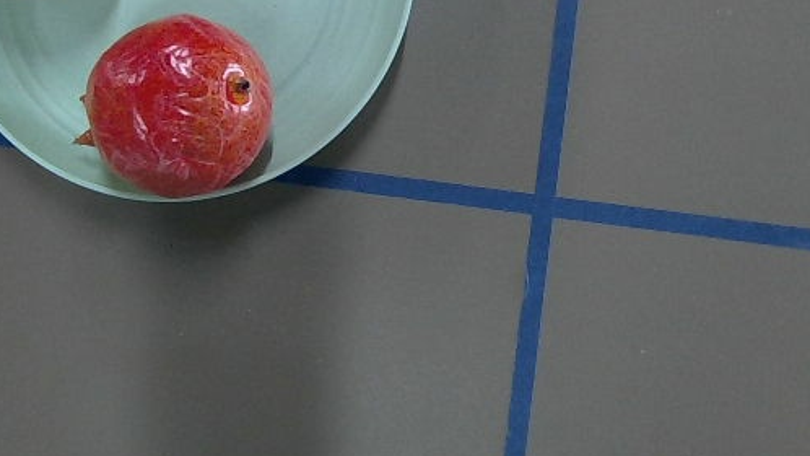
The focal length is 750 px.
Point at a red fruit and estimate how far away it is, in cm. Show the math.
Position in the image: (178, 95)
Edges: (102, 54), (255, 156)
Span in pixels = √((255 − 102)² + (156 − 54)²) = 184 px
Real span ≈ 7.7 cm
Depth = focal length × real span / span in pixels = 750 × 7.7 / 184 = 31.4 cm
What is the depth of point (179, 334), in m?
0.375
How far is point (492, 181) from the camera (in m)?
0.373
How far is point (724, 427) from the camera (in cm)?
36.2
